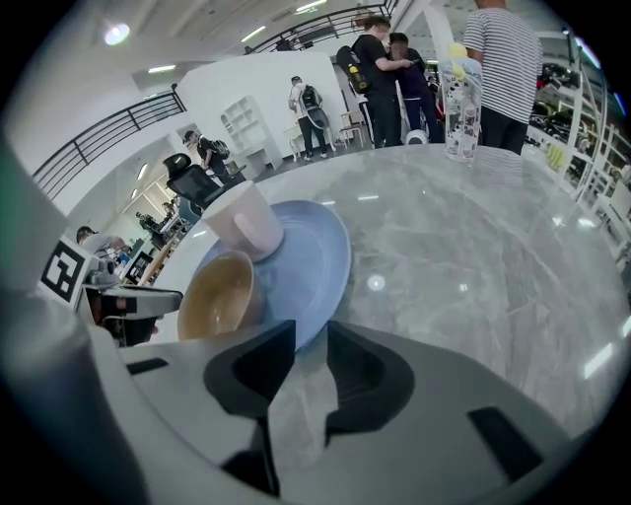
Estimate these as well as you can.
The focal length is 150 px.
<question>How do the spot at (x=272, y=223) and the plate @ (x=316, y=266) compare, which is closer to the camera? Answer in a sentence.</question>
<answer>Between the plate @ (x=316, y=266) and the spot at (x=272, y=223), the nearer to the camera turns out to be the plate @ (x=316, y=266).</answer>
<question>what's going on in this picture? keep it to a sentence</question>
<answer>a gripper is over a shiny grey marble-look table with a blue plate, a pinkish-white cup and a tan cup, while several people stand around in a big white room behind it.</answer>
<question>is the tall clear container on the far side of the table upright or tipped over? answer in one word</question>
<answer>upright</answer>
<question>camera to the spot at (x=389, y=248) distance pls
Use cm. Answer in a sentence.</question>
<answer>Looking through the camera, the spot at (x=389, y=248) is about 16.0 cm away.</answer>
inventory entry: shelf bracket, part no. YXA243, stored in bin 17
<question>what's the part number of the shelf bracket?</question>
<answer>it's YXA243</answer>
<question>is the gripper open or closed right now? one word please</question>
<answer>open</answer>
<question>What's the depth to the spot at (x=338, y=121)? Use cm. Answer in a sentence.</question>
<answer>The camera sees the spot at (x=338, y=121) at a depth of 260.9 cm.</answer>
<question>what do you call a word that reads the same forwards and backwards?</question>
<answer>it's called a palindrome.</answer>
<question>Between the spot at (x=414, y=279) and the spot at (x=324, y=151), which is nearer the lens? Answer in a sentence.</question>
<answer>Between the spot at (x=324, y=151) and the spot at (x=414, y=279), the lens is nearest to the spot at (x=414, y=279).</answer>
